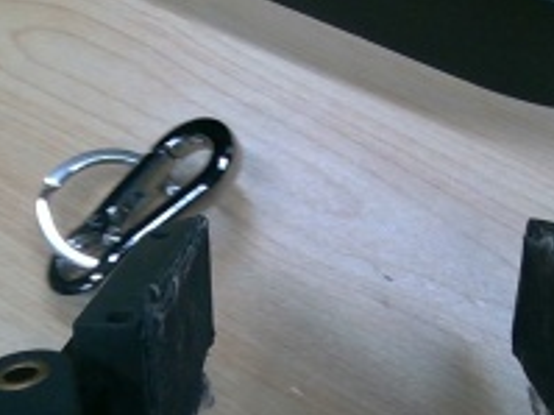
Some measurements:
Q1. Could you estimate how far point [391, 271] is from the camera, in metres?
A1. about 0.126 meters

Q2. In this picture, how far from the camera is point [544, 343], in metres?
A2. about 0.084 meters

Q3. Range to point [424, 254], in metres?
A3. about 0.127 meters

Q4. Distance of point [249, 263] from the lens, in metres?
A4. about 0.129 meters

